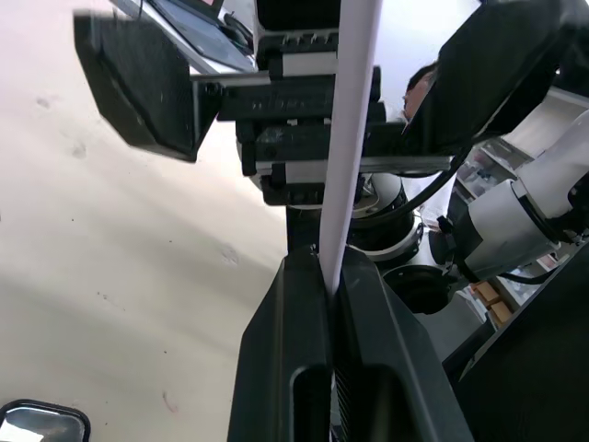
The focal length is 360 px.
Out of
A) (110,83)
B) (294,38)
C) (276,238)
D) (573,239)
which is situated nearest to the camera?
(110,83)

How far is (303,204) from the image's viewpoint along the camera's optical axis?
0.138 meters

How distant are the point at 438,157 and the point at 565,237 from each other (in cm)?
18.5

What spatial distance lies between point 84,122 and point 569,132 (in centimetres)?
36.3

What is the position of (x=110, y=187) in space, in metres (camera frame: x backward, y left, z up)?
(-0.260, 0.129, 0.023)

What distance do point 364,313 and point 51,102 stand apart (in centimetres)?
31.4

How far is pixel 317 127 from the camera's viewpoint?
0.117m

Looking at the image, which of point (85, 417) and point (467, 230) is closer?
point (85, 417)

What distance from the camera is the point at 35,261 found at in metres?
0.183

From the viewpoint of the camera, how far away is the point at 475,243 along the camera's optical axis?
0.273m

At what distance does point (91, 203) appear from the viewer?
9.33 inches

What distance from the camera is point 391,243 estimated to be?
30.0 centimetres

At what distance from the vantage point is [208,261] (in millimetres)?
276

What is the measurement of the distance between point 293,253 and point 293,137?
0.050m

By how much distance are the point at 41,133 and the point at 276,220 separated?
0.228m

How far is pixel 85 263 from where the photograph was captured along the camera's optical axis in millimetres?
202

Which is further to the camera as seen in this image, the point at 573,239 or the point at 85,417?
the point at 573,239

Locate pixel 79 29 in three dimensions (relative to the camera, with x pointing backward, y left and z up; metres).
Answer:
(-0.065, 0.038, 0.035)

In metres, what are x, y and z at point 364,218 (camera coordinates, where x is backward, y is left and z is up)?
(-0.283, -0.059, 0.001)

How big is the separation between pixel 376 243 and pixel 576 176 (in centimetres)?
14.2

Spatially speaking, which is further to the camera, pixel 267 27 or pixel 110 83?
pixel 267 27

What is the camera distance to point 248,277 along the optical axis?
0.295 meters

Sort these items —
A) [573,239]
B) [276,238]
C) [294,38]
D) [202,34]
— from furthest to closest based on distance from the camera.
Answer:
[202,34] → [276,238] → [573,239] → [294,38]
